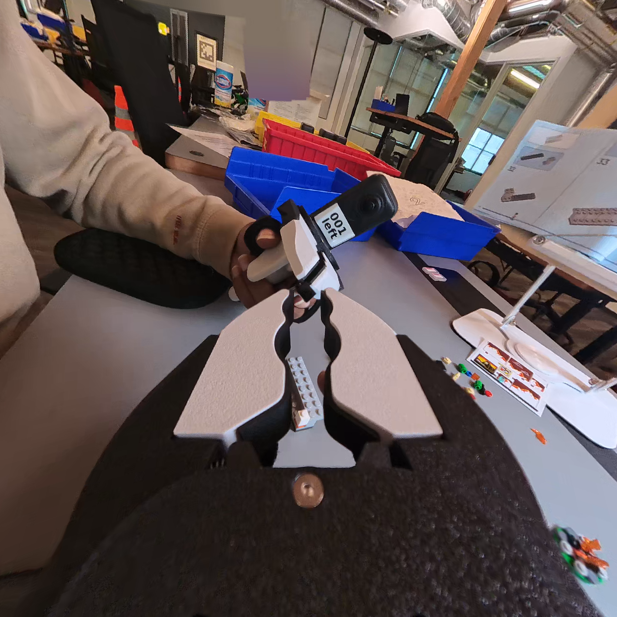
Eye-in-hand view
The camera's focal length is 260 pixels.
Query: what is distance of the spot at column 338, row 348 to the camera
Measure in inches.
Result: ~3.5 in
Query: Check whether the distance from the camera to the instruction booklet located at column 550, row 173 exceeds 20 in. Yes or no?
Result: No
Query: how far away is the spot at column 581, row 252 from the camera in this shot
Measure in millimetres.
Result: ~308 mm
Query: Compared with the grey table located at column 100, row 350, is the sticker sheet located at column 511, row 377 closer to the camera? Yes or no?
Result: No
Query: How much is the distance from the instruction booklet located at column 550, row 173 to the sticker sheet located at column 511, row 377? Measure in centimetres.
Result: ~27.6 cm
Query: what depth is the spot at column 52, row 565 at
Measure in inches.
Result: ~1.7 in
